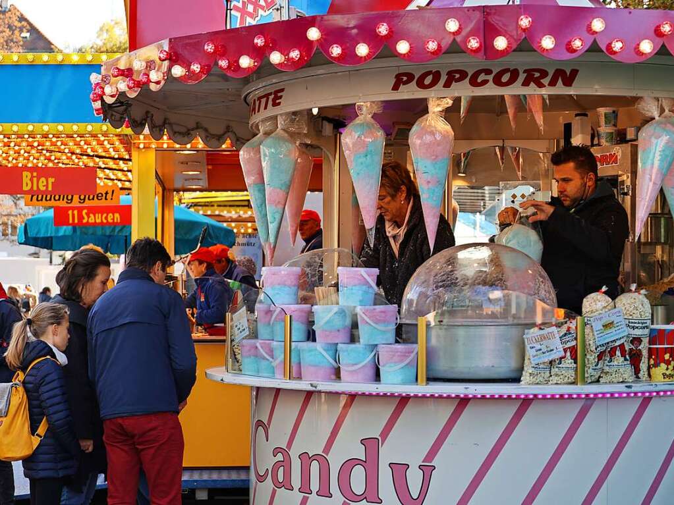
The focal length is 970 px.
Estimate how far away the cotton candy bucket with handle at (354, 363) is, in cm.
464.1
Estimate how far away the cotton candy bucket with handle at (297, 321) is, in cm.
493.4
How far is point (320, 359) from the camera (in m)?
4.754
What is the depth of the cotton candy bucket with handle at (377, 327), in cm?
466.4
